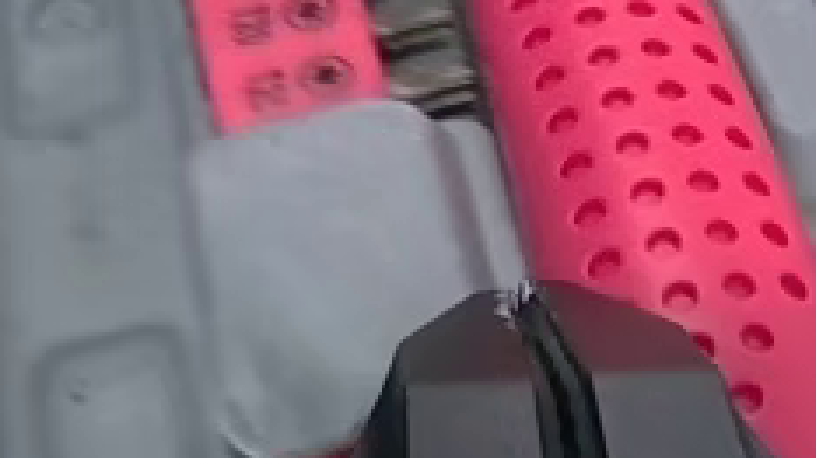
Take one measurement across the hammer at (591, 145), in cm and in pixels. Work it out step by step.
Physical size ≈ 2.3 cm
Endpoints: (504, 179), (746, 86)
Size in pixels = √((746 - 504)² + (179 - 86)²) = 259 px
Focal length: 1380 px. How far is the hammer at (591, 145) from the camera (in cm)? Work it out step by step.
Distance from the camera = focal length × physical size / size in pixels = 1380 × 2.3 / 259 = 12.3 cm
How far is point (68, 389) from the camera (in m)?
0.12
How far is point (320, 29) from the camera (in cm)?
13.2
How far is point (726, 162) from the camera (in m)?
0.12
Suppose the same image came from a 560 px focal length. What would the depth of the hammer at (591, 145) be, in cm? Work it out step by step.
Distance from the camera = focal length × physical size / size in pixels = 560 × 2.3 / 259 = 5.0 cm
